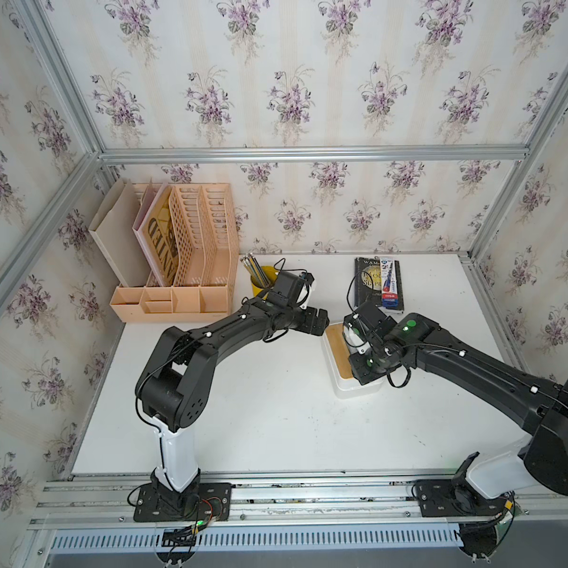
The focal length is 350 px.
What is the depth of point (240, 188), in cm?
108.7
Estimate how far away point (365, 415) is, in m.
0.870
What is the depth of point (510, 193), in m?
1.056
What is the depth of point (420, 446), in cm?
83.0
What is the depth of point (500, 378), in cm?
47.4
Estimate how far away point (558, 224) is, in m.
0.903
